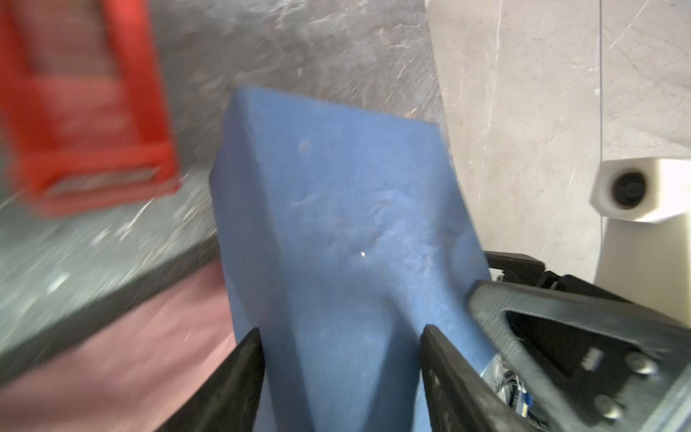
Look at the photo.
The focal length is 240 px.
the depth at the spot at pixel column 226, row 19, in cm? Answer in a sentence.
The distance from the camera to the spot at pixel column 226, row 19 is 17.5 cm.
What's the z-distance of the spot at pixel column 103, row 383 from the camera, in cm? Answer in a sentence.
Looking through the camera, the spot at pixel column 103, row 383 is about 13.8 cm away.
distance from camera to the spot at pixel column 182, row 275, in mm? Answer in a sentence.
The spot at pixel column 182, row 275 sits 161 mm from the camera.
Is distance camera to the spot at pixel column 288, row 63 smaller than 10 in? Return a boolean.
true
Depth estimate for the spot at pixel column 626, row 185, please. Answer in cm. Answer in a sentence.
The depth of the spot at pixel column 626, row 185 is 14.0 cm.
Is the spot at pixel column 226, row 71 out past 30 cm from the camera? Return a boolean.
false
